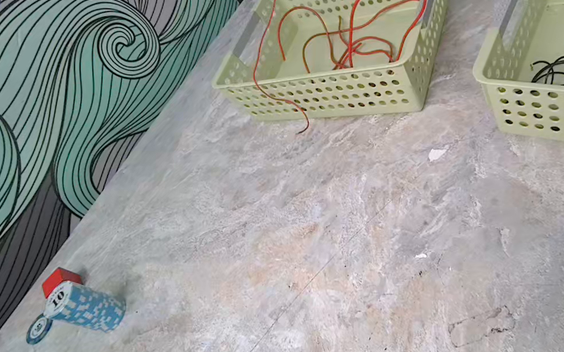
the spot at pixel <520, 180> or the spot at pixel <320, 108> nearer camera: the spot at pixel <520, 180>
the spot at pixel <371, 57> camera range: 21.4 inches
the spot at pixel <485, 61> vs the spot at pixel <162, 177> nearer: the spot at pixel <485, 61>
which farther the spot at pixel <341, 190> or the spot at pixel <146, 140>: the spot at pixel <146, 140>
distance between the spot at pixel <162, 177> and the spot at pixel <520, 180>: 21.0 inches
